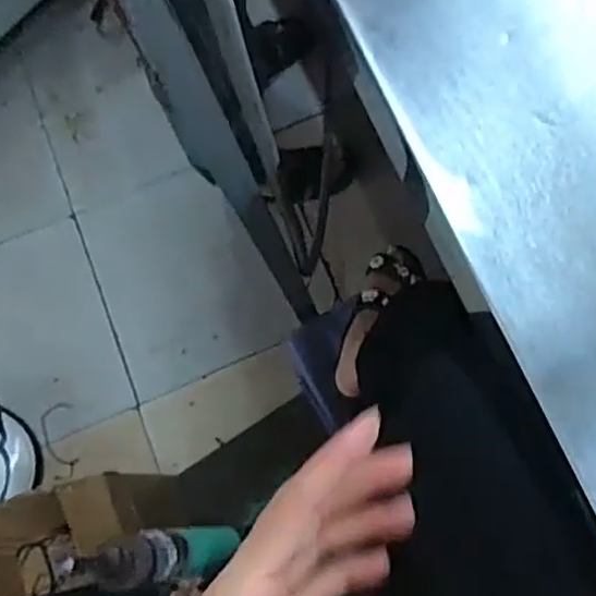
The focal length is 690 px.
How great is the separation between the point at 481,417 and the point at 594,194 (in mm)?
172

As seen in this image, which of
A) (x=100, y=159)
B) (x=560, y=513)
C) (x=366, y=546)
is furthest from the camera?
(x=100, y=159)

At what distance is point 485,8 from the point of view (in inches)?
20.10

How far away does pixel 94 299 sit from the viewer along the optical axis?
4.422 feet

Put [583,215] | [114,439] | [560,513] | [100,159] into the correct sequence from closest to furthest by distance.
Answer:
[560,513]
[583,215]
[114,439]
[100,159]

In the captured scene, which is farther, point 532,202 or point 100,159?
point 100,159

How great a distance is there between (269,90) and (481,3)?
100.2 centimetres

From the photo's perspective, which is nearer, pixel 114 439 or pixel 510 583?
pixel 510 583

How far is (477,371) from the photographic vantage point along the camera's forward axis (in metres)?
0.457

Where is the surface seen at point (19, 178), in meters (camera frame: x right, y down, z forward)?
(-0.555, -0.245, 1.547)

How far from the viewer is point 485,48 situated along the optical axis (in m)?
0.501

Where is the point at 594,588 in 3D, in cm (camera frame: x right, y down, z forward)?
(17.3, 16.9, 37.7)

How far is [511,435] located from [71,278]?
3.592ft

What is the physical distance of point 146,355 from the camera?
1.306 metres

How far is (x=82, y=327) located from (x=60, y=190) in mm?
288

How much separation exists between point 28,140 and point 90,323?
0.463m

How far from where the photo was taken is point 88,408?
1290mm

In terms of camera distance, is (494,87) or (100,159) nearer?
(494,87)

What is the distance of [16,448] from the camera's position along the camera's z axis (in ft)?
4.216

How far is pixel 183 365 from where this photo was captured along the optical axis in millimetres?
1301

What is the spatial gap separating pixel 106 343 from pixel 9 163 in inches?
18.90

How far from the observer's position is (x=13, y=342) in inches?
52.05

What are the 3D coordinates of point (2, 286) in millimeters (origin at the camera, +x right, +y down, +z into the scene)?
(-521, -20, 1369)
